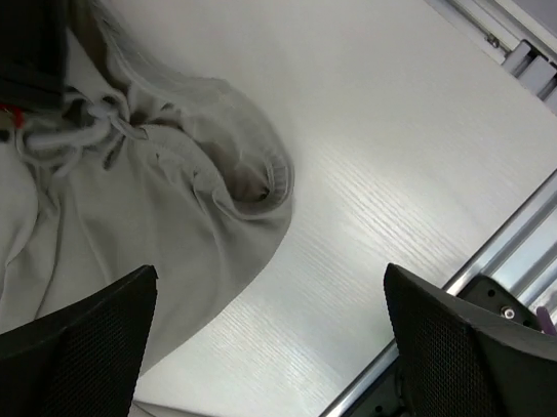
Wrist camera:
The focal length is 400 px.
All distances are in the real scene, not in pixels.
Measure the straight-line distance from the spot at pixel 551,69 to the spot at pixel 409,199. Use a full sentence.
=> In the real scene, the spot at pixel 551,69 and the spot at pixel 409,199 are separated by 16.0 centimeters, point to point.
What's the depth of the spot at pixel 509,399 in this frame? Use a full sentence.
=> The spot at pixel 509,399 sits 7.2 centimeters from the camera.
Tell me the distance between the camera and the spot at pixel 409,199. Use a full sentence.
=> The distance between the lens and the spot at pixel 409,199 is 34.4 centimeters.
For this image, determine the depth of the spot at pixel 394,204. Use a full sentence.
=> From the viewpoint of this photo, the spot at pixel 394,204 is 34.5 centimeters away.
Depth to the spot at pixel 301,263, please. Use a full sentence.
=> Along the camera's viewing axis, the spot at pixel 301,263 is 35.3 centimeters out.
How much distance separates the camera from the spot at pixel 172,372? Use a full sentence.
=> The distance between the lens and the spot at pixel 172,372 is 36.6 centimeters.
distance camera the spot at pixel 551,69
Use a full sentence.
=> In this image, the depth of the spot at pixel 551,69 is roughly 34.0 centimeters.
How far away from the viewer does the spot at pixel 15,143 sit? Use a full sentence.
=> The spot at pixel 15,143 lies at roughly 35.9 centimeters from the camera.
